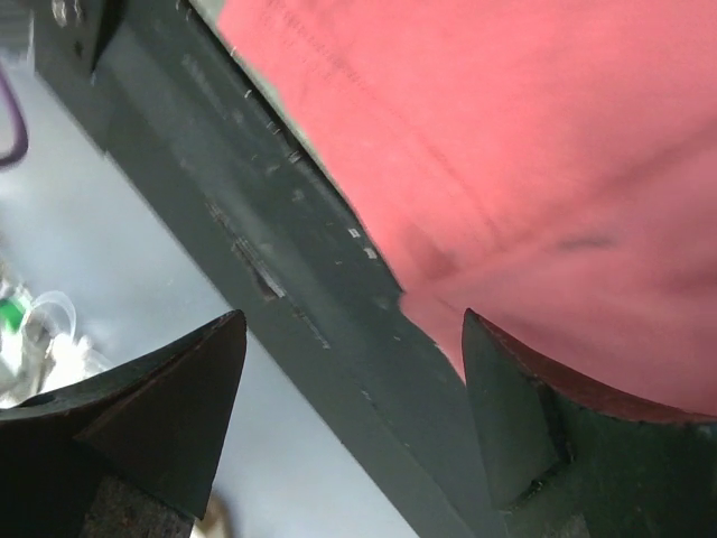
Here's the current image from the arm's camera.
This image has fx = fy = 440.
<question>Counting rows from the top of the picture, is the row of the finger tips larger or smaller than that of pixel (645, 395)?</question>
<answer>Smaller</answer>
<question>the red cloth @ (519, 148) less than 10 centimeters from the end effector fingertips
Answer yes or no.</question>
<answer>Yes</answer>
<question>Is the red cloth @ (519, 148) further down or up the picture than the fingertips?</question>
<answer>Up</answer>
